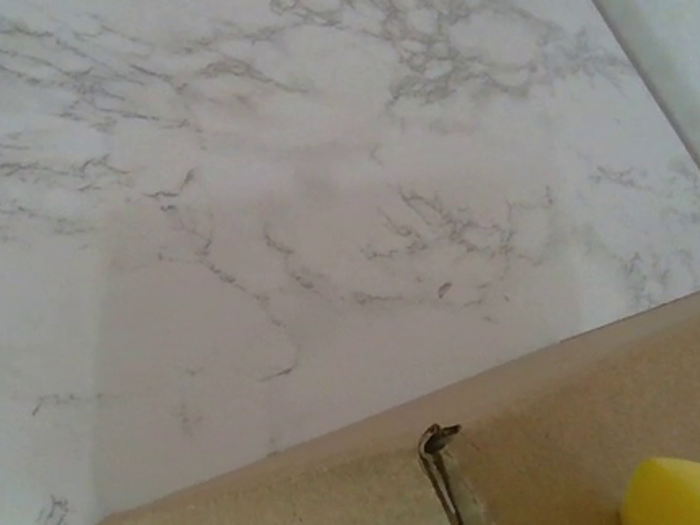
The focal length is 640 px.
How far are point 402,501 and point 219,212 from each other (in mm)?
214

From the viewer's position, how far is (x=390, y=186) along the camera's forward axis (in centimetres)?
36.6

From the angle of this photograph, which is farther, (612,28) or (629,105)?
(612,28)

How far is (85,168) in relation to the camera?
258 millimetres

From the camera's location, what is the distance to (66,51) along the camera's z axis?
0.922 ft

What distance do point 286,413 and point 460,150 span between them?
9.15 inches

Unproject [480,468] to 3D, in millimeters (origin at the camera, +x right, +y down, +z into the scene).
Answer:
(18, 28, 88)

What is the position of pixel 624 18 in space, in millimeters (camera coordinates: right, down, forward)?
(295, -263, 730)

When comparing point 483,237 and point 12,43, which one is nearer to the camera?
point 12,43

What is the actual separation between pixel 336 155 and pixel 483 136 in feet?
0.456

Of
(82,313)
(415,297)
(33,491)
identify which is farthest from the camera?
(415,297)

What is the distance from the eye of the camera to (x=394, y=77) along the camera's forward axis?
0.419 metres

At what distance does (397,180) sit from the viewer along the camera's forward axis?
37.2 cm

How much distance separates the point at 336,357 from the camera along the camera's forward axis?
0.288 metres

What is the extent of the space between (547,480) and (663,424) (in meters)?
0.036

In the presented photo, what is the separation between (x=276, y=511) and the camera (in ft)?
0.381

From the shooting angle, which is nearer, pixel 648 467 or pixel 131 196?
pixel 648 467

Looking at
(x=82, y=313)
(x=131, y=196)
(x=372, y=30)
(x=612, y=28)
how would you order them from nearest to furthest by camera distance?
(x=82, y=313) < (x=131, y=196) < (x=372, y=30) < (x=612, y=28)

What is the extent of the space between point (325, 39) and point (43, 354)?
10.38 inches

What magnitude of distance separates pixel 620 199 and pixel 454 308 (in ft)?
0.798

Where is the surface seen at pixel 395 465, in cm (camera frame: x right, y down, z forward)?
(0.7, 2.9, 9.2)

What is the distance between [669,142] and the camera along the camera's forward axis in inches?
24.91

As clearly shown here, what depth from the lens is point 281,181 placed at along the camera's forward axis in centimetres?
31.9
